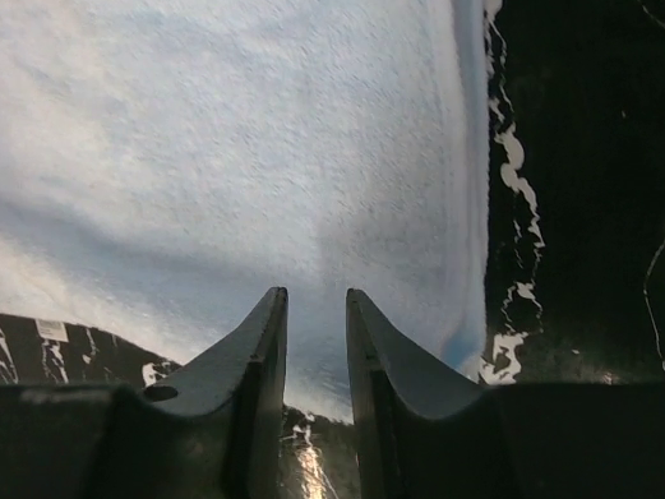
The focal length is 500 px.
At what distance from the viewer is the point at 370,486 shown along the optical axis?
98 mm

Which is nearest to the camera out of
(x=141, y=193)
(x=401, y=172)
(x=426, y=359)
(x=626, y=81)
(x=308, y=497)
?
(x=426, y=359)

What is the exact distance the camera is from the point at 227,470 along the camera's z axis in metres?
0.064

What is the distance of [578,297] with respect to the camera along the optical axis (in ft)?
0.505

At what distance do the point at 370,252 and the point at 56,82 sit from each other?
0.163 m

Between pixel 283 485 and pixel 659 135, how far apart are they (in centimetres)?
21.1

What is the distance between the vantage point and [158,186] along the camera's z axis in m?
0.206

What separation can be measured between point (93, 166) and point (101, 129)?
1.9 centimetres

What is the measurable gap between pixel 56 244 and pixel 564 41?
242mm

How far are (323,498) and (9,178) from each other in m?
0.228

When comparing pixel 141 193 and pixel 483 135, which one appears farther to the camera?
pixel 141 193

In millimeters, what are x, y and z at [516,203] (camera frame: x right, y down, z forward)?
(57, -14, 156)

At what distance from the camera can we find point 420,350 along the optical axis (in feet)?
0.322

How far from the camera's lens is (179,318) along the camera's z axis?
0.723 feet

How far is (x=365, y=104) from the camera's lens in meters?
0.158

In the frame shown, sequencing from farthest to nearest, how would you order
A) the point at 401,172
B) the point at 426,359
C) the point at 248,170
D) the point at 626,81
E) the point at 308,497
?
the point at 308,497 → the point at 248,170 → the point at 401,172 → the point at 626,81 → the point at 426,359

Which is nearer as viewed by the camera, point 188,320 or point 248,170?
point 248,170

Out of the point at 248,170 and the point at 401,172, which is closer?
the point at 401,172

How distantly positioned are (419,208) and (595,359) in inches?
2.82

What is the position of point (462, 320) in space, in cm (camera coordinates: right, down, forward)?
(4.4, 2.4, 17.0)

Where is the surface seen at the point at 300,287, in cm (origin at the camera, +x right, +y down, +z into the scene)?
(-1.2, 1.4, 18.9)

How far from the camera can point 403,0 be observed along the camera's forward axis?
0.144 meters

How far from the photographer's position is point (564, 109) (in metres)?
0.142
